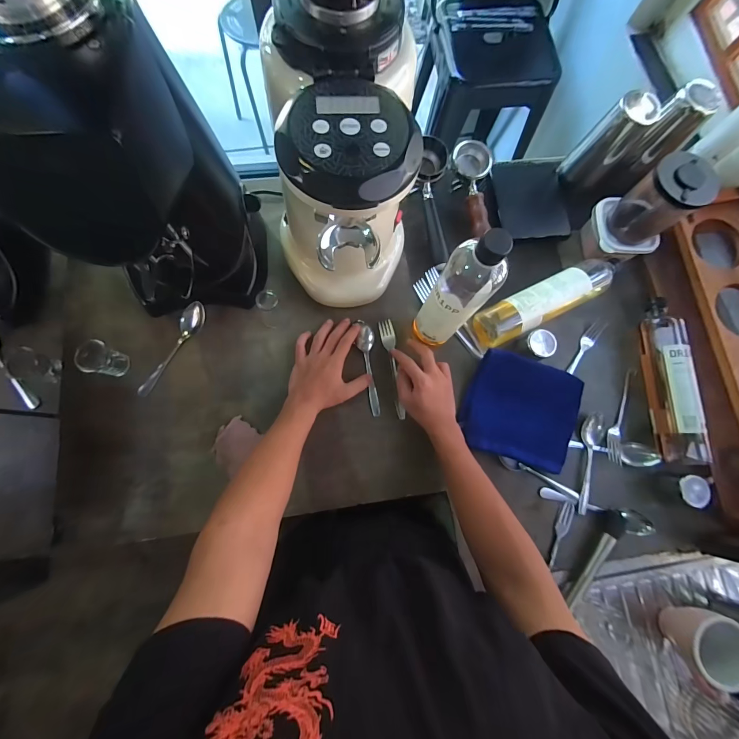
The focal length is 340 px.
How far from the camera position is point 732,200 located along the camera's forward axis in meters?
0.57

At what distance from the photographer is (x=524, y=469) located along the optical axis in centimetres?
55.3

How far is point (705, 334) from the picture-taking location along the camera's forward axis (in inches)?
21.41

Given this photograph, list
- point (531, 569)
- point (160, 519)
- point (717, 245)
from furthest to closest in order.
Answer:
1. point (717, 245)
2. point (160, 519)
3. point (531, 569)

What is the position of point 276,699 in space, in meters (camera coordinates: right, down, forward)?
(-0.056, 0.196, 0.201)

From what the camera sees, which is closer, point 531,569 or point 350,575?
point 350,575

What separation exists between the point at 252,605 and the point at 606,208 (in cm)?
76.9

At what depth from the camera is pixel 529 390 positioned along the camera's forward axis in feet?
1.82

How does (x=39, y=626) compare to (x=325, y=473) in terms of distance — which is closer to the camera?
(x=325, y=473)

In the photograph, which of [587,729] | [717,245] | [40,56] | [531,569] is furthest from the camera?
[717,245]

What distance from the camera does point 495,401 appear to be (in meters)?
0.55

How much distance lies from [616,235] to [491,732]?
0.69 metres

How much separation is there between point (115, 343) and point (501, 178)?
737 mm

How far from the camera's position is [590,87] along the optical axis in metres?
0.88

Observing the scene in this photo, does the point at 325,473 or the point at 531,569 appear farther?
the point at 325,473

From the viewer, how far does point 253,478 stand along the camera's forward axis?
35.7 cm

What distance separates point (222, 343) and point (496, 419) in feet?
1.52

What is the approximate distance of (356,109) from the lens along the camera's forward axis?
0.862 ft

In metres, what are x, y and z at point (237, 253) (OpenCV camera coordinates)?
(-0.206, -0.181, 0.527)

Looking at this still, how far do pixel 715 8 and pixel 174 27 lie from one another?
2288 millimetres

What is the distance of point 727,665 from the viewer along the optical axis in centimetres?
47.8

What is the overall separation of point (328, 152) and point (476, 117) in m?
1.45

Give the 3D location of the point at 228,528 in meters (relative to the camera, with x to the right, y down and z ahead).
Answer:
(-0.129, 0.145, 0.309)
